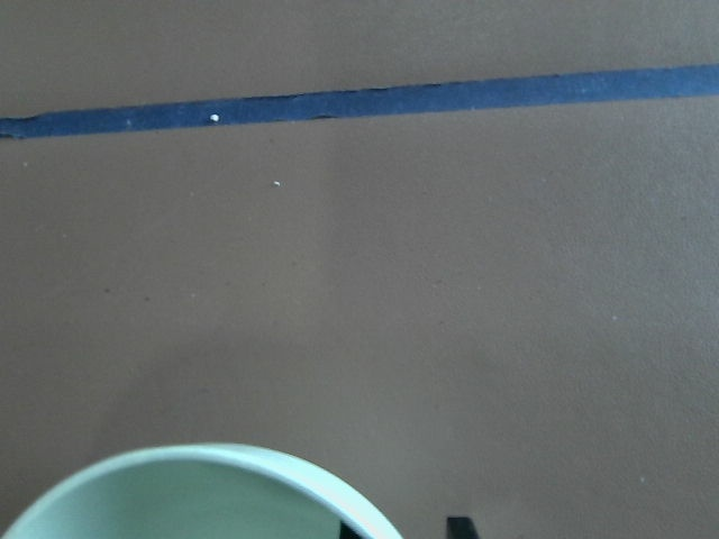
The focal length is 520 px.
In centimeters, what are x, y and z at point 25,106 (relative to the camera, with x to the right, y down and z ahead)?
(-13.2, -6.4, 20.3)

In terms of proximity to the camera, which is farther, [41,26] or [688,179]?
[41,26]

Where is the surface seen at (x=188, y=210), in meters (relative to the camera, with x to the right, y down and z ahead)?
(-0.063, -0.021, 0.189)

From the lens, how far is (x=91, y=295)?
0.19 metres

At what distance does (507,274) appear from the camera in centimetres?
16.9

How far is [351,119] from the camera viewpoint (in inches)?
7.12

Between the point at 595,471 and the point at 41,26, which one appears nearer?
the point at 595,471

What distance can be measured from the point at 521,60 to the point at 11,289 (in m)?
0.20

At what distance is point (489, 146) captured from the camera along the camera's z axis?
0.17 meters

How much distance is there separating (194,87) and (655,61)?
15.8 cm

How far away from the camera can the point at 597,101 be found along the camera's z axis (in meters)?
0.17

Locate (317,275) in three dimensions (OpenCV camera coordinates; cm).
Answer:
(-1.5, 0.3, 17.9)

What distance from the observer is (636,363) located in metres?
0.16

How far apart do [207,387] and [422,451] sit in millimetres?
78

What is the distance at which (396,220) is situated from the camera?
0.18 m

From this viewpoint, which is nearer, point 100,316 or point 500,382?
point 500,382

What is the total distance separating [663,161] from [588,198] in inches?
1.00

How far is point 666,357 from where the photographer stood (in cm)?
16.0

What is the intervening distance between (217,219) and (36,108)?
3.51 inches

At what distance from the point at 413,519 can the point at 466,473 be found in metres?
0.02

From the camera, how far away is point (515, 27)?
0.17 m

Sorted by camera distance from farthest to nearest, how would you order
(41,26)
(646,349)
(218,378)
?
(41,26), (218,378), (646,349)

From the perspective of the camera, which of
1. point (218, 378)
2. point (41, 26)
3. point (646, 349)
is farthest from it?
point (41, 26)
